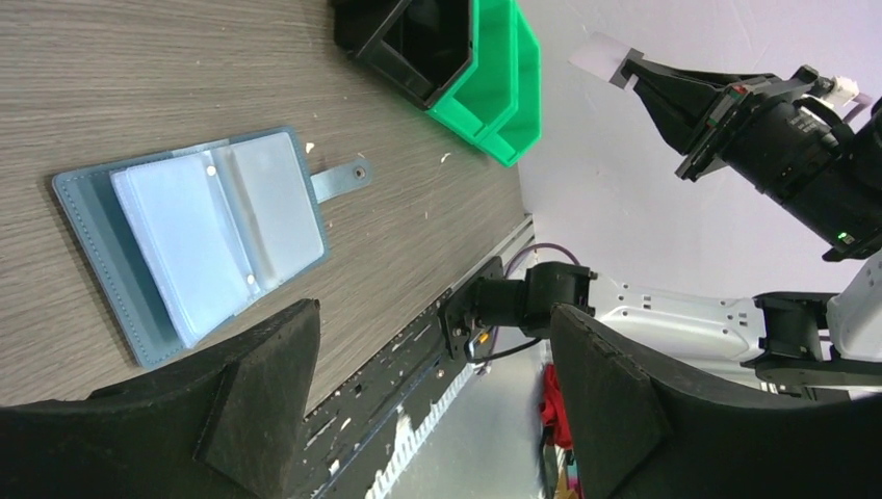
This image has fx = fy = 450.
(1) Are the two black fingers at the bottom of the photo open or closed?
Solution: The gripper is open, with its fingers apart.
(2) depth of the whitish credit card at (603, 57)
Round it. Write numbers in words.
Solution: fourteen inches
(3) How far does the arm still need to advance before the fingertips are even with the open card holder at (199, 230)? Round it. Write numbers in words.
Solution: three inches
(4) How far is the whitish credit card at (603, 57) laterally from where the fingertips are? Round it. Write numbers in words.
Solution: five inches right
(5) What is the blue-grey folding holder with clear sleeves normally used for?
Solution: Holding and protecting cards.
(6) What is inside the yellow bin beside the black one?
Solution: That bin is green, not yellow.
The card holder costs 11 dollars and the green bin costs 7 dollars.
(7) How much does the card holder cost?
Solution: 11 dollars
